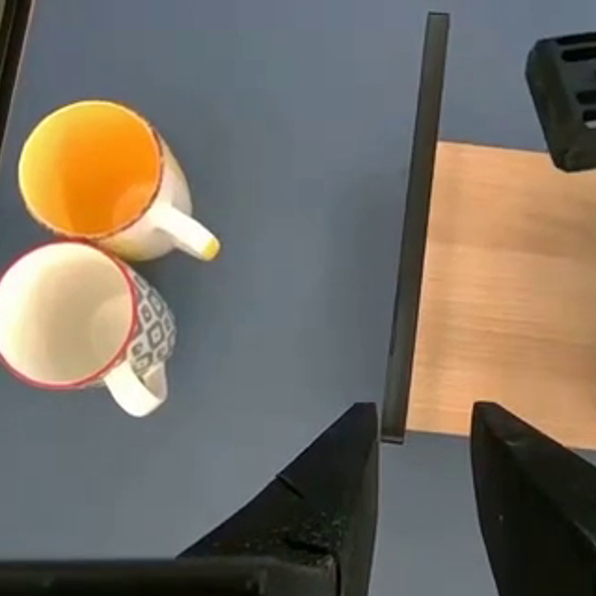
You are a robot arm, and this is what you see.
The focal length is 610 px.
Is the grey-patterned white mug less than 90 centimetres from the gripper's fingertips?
Yes.
